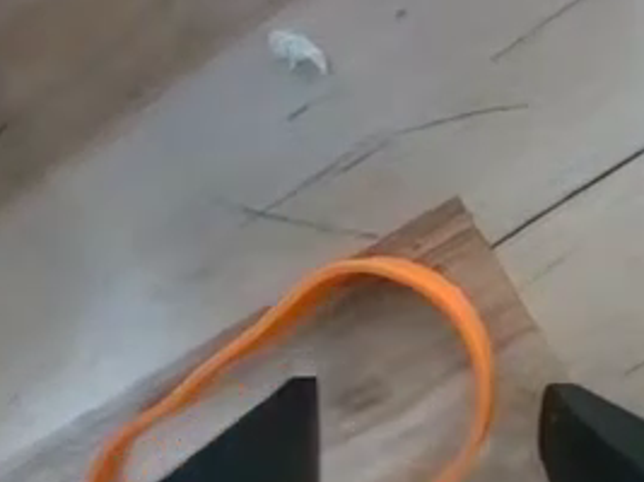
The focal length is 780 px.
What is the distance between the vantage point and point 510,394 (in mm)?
106

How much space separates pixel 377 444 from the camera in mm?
112

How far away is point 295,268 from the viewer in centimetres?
10.8

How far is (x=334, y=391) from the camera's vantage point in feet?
0.37

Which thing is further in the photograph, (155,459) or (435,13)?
(155,459)

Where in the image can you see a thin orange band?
[413, 326]

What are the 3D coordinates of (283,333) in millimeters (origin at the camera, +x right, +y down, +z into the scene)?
(-5, 13, 111)

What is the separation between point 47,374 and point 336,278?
1.95 inches

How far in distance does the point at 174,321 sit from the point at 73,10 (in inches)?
1.75

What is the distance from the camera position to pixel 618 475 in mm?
77

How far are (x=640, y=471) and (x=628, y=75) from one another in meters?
0.05

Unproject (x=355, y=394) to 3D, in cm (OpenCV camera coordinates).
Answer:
(0.5, 2.2, 11.1)

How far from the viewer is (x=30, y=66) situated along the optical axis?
110 mm

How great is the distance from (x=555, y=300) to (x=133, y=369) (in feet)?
0.20

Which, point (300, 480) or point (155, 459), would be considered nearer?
point (300, 480)

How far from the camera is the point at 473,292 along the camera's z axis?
0.10 m

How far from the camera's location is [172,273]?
0.370 feet
